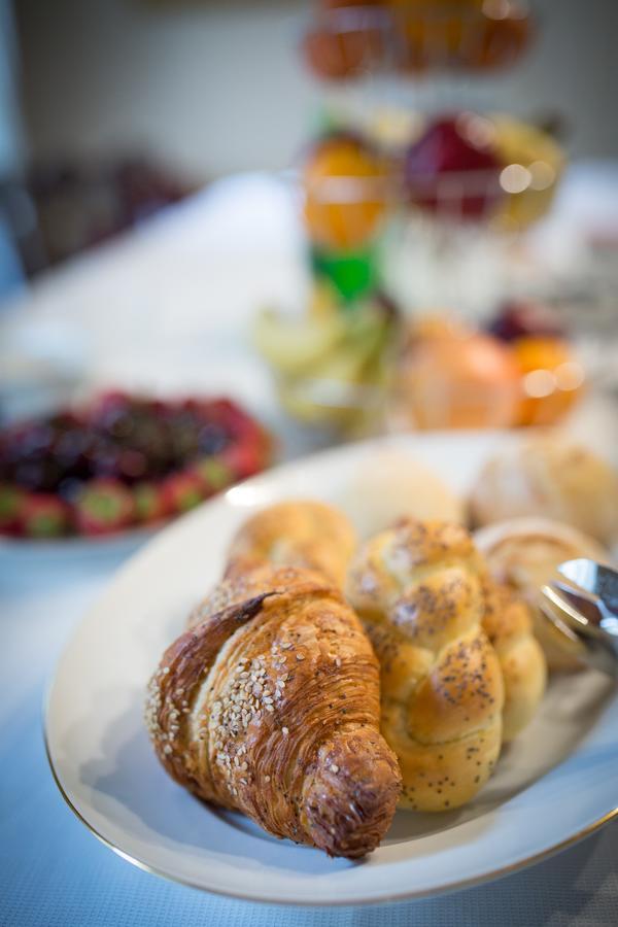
Hey, how wide's the croissant at (278, 713)? Give it in centimeters. Tell me briefly.
It measures about 8.1 cm.
Can I get the width of the orange fruit at (458, 383)? Give it in centimeters. Tell me briefly.
Probably around 7.3 cm.
Of the orange fruit at (458, 383) and the white bread bun at (397, 493), which sits deeper in the scene? Tell me briefly.
The orange fruit is deeper.
the depth at the bread roll at (432, 658)? Give it in centimeters. Tell me briefly.
The camera is 40.7 cm from the bread roll at (432, 658).
